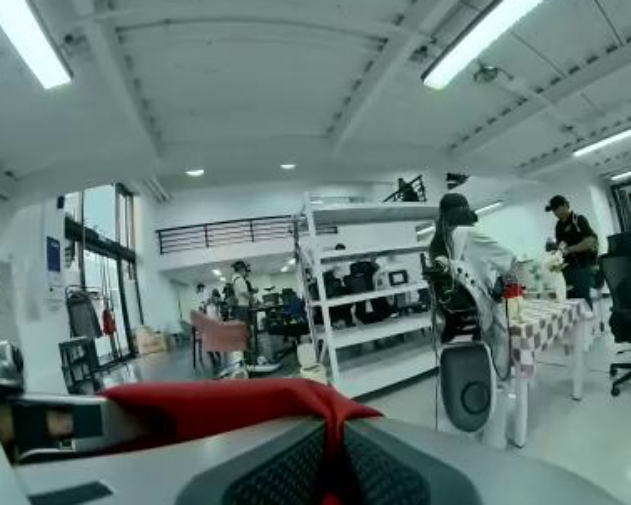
- How far into the scene is pixel (388, 160), counting from the camera?
- Somewhere near 3.07 metres.
- For the log: distance between pixel (216, 199) and pixel (157, 202)?
- The distance is about 1.56 metres.
- Which is at less depth: pixel (192, 130) or pixel (156, 369)?
- Pixel (192, 130), I think.
- Quick check: how far is pixel (156, 369) from pixel (388, 160)?
- ~4.46 metres
- Say how far pixel (236, 240) is from pixel (316, 342).
- My estimate is 4.78 metres.
